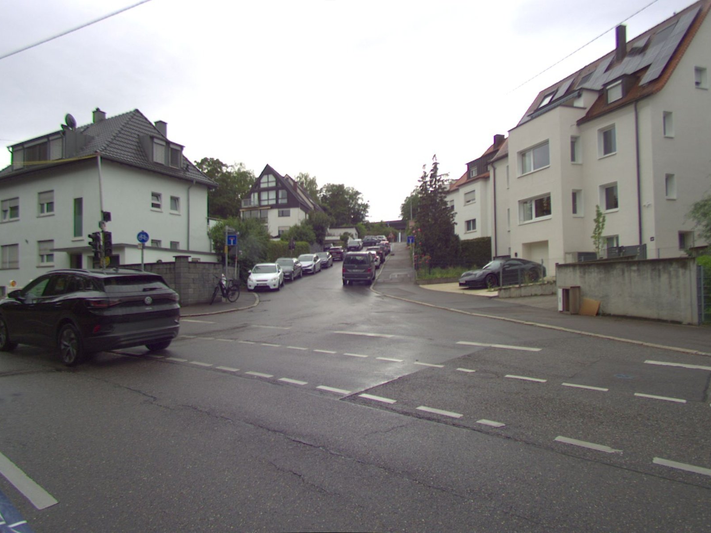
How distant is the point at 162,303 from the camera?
22.4 ft

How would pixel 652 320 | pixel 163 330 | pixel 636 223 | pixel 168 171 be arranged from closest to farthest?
1. pixel 163 330
2. pixel 652 320
3. pixel 636 223
4. pixel 168 171

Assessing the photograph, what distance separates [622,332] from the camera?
30.5 feet

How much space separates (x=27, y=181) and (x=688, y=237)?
37.7 metres

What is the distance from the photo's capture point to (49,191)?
25725 mm

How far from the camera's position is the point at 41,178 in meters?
26.2

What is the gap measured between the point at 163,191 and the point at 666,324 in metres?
26.2

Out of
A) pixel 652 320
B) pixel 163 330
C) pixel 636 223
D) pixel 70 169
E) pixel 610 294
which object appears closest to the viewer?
pixel 163 330

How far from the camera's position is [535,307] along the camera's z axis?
15399 mm

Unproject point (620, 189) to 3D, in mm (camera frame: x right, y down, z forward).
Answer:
(13674, -3863, 23692)

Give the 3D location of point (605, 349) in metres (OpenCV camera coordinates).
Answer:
(4.17, 1.36, 7.66)

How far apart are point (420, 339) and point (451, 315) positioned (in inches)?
176

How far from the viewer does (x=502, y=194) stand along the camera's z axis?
107ft

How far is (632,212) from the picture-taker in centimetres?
2309

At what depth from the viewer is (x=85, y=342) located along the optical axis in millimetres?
6873

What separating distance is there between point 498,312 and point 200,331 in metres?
9.88

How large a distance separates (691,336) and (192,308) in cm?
922

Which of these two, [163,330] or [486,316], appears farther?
[486,316]

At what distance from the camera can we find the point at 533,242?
27.7 metres

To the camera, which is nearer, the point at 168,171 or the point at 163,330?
the point at 163,330

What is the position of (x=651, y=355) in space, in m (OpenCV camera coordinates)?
(4.54, 1.34, 7.08)

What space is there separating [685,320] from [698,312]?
1.10ft

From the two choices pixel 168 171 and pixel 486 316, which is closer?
pixel 486 316
